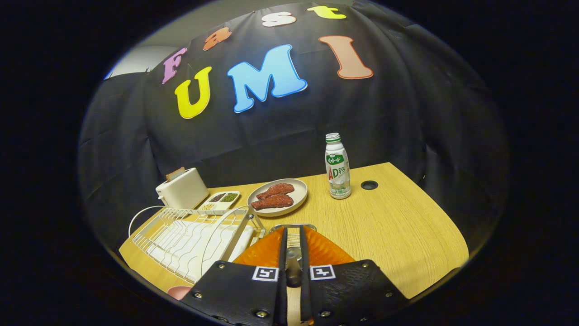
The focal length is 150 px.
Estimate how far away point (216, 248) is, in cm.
25.9
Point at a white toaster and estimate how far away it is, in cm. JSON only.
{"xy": [182, 193], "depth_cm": 45.2}
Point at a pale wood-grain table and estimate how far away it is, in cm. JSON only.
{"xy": [398, 235], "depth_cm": 20.4}
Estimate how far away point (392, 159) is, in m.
0.527
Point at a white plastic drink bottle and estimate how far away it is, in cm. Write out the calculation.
Pixel: (338, 167)
Edges: (326, 167), (349, 164)
Size in the image = sqrt((349 - 326)**2 + (167 - 164)**2) = 23 px
True size ~ 5.8 cm
Distance from the camera = focal length * true size / size in the image = 150 * 5.8 / 23 = 37.8 cm
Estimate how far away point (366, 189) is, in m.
0.394
